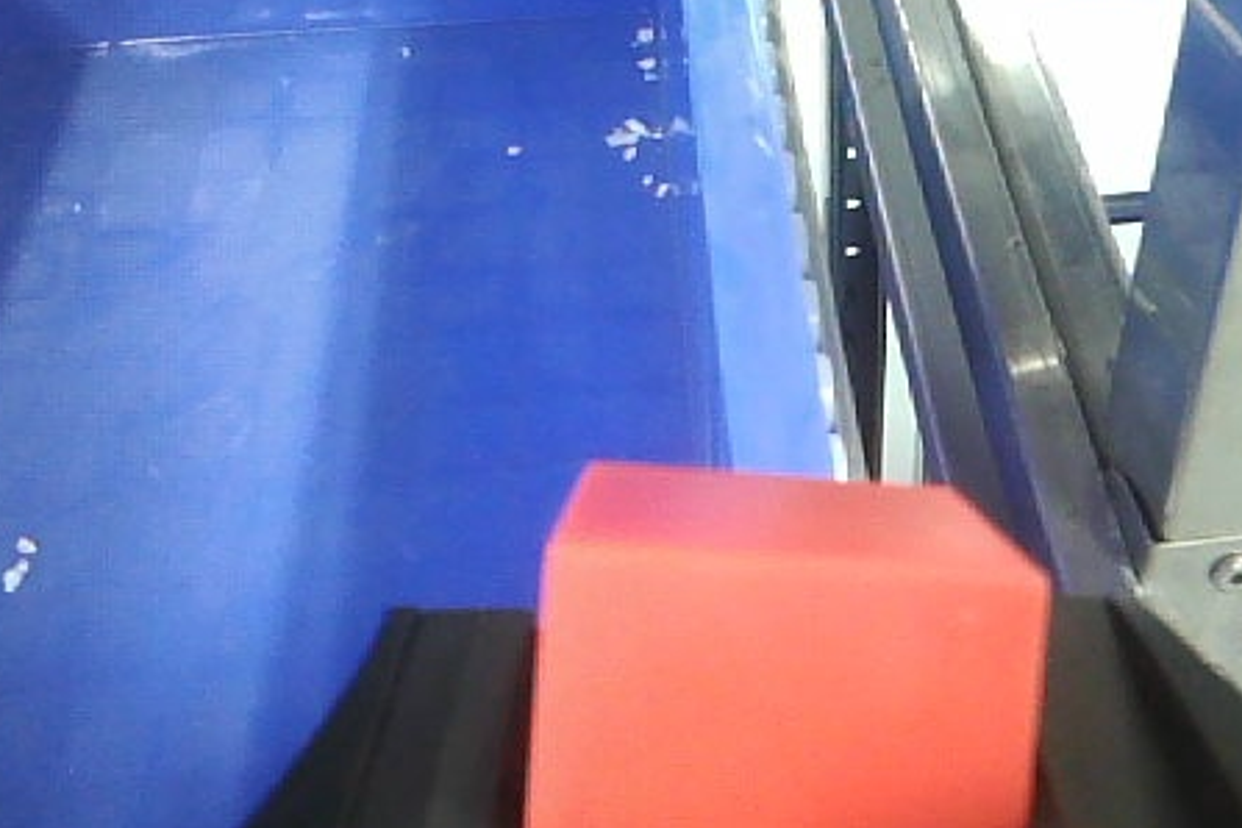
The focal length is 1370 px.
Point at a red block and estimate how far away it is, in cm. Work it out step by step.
Pixel: (793, 668)
Endpoints: (531, 745), (1033, 780)
Apparent span = sqrt((1033 - 531)**2 + (780 - 745)**2) = 503 px
Actual span ~ 3.3 cm
Depth = focal length * actual span / apparent span = 1370 * 3.3 / 503 = 9.0 cm
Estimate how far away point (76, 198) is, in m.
0.53
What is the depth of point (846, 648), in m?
0.09
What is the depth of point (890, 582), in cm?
8.7
